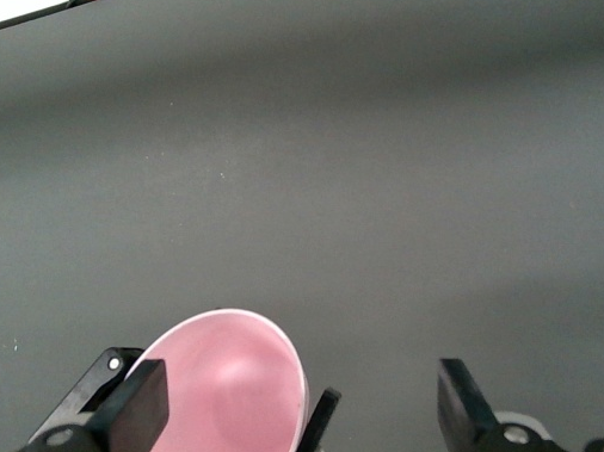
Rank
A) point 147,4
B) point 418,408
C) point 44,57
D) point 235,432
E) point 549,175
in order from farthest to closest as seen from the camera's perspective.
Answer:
1. point 44,57
2. point 147,4
3. point 418,408
4. point 549,175
5. point 235,432

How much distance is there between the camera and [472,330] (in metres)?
0.506

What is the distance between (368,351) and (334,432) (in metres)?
0.108

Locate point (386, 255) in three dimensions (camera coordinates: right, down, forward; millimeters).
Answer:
(96, 34, 522)

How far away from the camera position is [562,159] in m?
0.466

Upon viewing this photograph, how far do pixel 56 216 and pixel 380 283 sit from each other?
434 millimetres

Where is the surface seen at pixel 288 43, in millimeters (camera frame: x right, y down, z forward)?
(-15, -211, 527)

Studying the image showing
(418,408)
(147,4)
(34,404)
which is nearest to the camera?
(418,408)

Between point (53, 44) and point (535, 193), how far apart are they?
0.618 m

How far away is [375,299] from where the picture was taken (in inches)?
20.85

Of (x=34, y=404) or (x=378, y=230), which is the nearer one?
(x=378, y=230)

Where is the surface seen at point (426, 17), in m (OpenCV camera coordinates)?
(0.135, -0.226, 0.486)

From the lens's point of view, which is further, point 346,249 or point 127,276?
point 127,276

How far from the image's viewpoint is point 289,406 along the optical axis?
0.226 meters

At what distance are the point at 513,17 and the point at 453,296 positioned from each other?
12.01 inches

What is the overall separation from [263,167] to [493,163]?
0.259 meters

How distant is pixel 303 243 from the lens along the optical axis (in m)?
0.545

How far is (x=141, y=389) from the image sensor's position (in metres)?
0.136

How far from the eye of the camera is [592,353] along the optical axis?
0.476m

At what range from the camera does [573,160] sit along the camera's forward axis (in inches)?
18.23

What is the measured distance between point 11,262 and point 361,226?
48.7 centimetres

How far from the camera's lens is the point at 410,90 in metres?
0.498

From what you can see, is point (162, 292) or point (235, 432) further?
point (162, 292)
